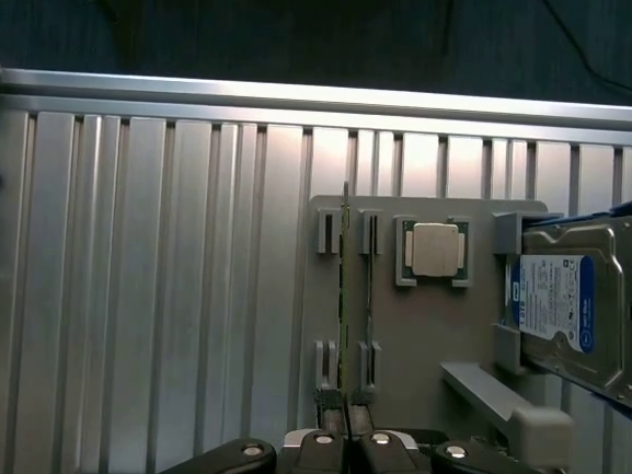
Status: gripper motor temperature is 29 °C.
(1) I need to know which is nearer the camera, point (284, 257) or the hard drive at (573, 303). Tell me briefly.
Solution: The hard drive at (573, 303) is in front.
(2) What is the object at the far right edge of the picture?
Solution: It is a hard drive with a white and blue label.
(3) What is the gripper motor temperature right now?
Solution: The gripper motor temperature is 29 °C.
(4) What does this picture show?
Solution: It shows a robot gripper working at a grey fixture that holds computer parts on a ridged metal table.
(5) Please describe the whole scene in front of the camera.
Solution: A grey fixture holding computer parts sits on a ridged silver metal surface, with black gripper fingers reaching in from the bottom edge. The fixture has slots with a thin upright board, a square chip with a metal cover, and more holders. The area beyond the metal surface is dark.
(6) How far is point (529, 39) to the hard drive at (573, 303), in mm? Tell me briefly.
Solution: 1277 millimeters or so.
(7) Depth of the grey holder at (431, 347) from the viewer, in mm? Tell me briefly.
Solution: That's 364 millimeters.
